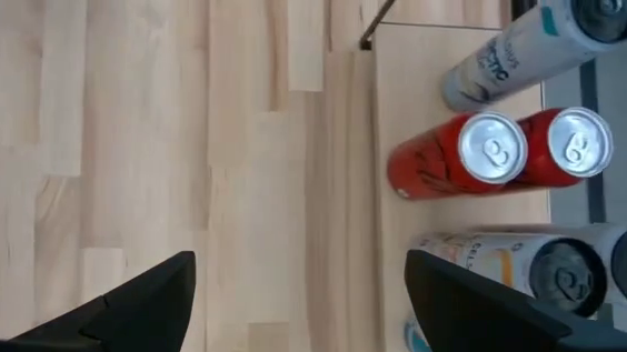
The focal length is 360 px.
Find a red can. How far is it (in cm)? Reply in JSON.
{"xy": [568, 133], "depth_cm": 27.5}
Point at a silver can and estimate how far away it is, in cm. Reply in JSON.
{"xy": [544, 264], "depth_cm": 23.2}
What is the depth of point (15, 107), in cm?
39.1
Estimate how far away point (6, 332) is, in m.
0.38
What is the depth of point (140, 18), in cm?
41.3
